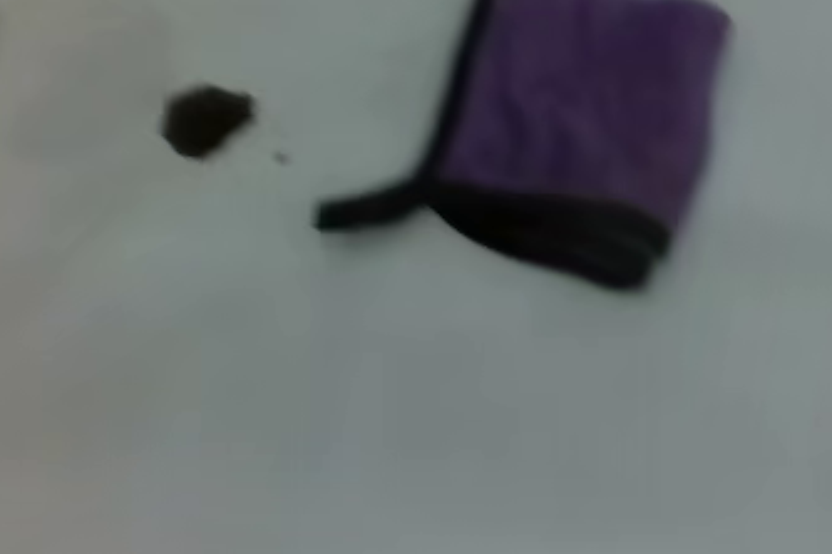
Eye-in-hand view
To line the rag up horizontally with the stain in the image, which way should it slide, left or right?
left
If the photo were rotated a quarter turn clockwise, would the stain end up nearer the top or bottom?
top
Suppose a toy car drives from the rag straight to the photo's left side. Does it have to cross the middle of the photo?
yes
